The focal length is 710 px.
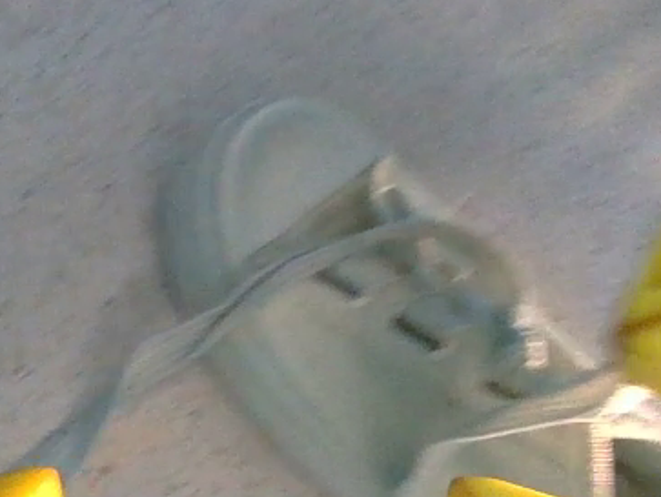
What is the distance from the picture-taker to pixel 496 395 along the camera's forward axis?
207 mm

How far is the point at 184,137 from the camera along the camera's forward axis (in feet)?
0.941

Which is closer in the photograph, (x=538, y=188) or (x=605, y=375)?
(x=605, y=375)

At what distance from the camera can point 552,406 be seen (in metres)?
0.180

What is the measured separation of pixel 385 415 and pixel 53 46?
19.7 centimetres

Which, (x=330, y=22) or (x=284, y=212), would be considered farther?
(x=330, y=22)

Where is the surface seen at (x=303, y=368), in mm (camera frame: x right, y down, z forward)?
(-9, 37, 216)

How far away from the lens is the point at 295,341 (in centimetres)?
21.9

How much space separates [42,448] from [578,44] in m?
0.330

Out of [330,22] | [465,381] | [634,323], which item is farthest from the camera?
[330,22]

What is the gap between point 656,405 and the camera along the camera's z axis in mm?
321

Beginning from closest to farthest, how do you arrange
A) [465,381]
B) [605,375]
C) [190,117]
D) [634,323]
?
[634,323] < [605,375] < [465,381] < [190,117]

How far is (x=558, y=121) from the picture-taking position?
36.5 centimetres

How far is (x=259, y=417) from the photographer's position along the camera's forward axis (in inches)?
9.48

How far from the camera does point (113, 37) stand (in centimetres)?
29.2

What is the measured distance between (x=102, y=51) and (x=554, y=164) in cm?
21.5

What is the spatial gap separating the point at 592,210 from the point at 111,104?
22.6cm

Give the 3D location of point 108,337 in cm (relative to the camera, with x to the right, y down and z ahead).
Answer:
(-7.9, 3.2, 24.6)

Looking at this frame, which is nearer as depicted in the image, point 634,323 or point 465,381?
point 634,323

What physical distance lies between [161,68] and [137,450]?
0.157 meters

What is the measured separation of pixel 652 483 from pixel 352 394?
0.330 ft

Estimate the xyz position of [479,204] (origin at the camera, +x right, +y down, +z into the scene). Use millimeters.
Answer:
(66, -19, 328)

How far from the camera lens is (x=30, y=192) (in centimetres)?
25.5
